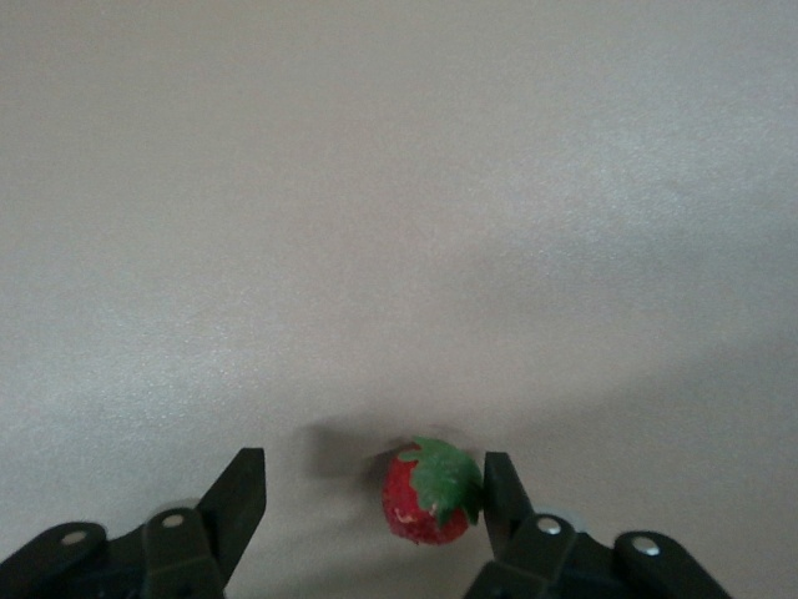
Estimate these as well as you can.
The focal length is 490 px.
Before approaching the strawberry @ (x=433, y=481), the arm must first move 0.8 inches right and 0.5 inches up.
